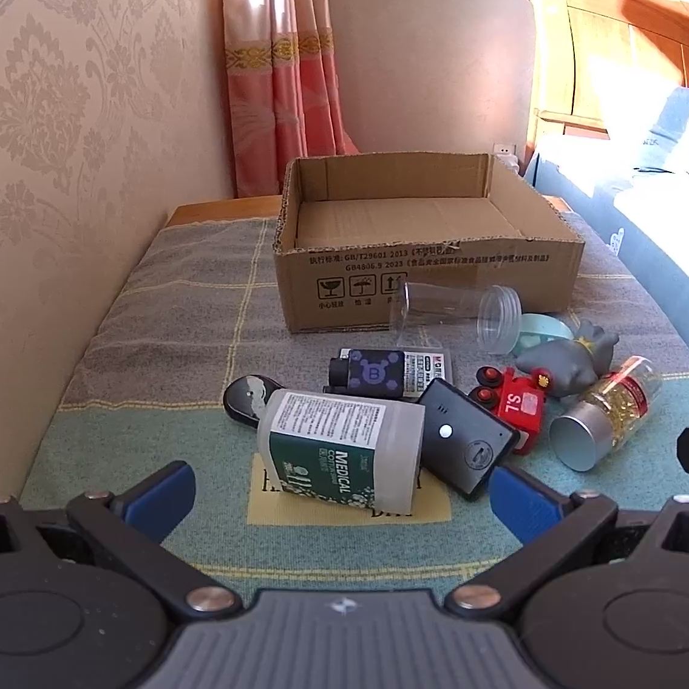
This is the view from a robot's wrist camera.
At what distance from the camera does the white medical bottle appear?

215 millimetres

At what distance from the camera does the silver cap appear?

244 millimetres

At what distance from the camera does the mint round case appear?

334 millimetres

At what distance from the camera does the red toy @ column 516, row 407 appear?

268 millimetres

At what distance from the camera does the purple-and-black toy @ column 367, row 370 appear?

280 millimetres

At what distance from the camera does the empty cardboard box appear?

336 millimetres

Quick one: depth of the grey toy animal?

278 millimetres

